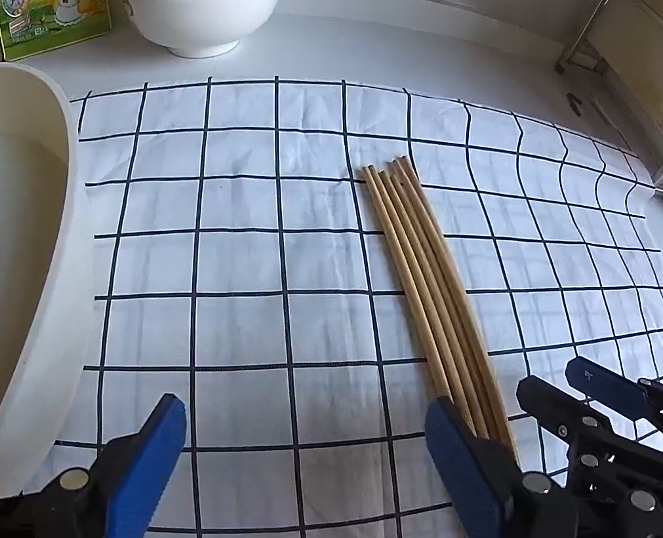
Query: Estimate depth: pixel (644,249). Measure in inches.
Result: Pixel (644,249) sits about 11.7 inches away.
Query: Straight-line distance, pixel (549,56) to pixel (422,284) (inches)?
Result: About 17.0 inches, straight-line.
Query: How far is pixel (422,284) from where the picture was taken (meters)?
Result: Maybe 0.223 meters.
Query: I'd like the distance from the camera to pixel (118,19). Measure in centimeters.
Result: 30.9 centimeters or so.
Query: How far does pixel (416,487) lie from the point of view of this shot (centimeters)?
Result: Its depth is about 17.4 centimeters.
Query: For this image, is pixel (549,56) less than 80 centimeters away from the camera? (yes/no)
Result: yes
